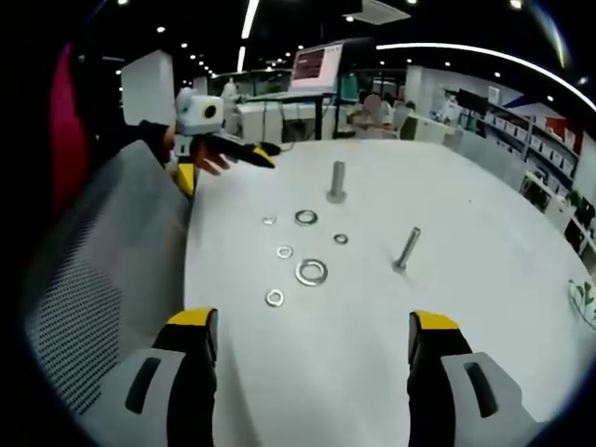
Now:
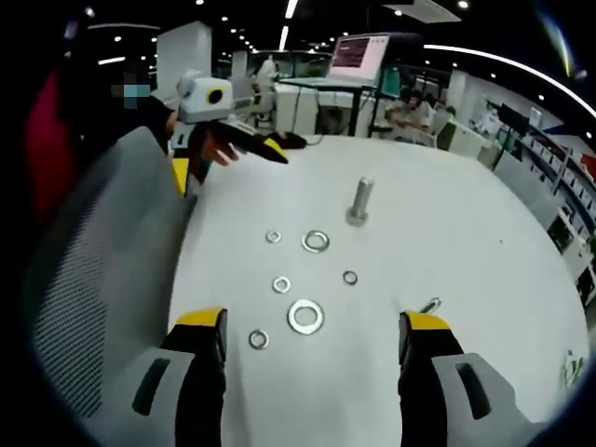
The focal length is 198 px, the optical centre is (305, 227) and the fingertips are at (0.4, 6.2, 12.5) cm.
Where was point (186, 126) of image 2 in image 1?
[185, 138]
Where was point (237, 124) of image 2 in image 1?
[227, 136]
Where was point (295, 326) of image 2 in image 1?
[304, 280]
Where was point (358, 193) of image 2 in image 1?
[334, 173]
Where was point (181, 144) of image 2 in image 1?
[183, 153]
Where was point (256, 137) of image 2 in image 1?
[246, 146]
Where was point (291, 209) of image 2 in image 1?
[279, 199]
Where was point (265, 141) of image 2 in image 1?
[255, 149]
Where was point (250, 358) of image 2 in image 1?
[260, 325]
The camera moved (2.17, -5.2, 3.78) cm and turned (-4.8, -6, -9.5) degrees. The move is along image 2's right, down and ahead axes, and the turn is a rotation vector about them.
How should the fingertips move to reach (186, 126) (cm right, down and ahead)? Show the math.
In image 1: (185, 138)
Lens distortion: noticeable, but triangulation still works here
Corrected for the turn = (185, 138) rotated by (4.8, 6, 9.5) degrees = (224, 106)
Disparity in x = 224 - 186 = 38 px
Pixels from centre = 224 - 305 = -81 px
Depth = (focal length × move right - pixels from centre × move ahead) / disparity = (198 × 2.17 - (-81) × 3.78) / 38 = (429.66 - (-306.18)) / 38 = 735.84 / 38 = 19.4 cm
Right of the camera ≈ -15.1 cm
Down from the camera ≈ -12.9 cm
From the fingertips = (right, down, depth) - fingertips = (-15.1, -12.9, 19.4) - (0.4, 6.2, 12.5) = (-15.5, -19.1, 6.9) cm
If I closed now, would that point be between the fingertips? no
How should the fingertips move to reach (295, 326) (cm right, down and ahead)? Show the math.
In image 1: (304, 280)
Lens distortion: too large to triangulate
Depth ≈ 16.9 cm
Right of the camera ≈ -0.9 cm
Down from the camera ≈ 9.2 cm
From the fingertips = (right, down, depth) - fingertips = (-0.9, 9.2, 16.9) - (0.4, 6.2, 12.5) = (-1.3, 3.0, 4.4) cm
If I closed now, would that point be between the fingertips? no
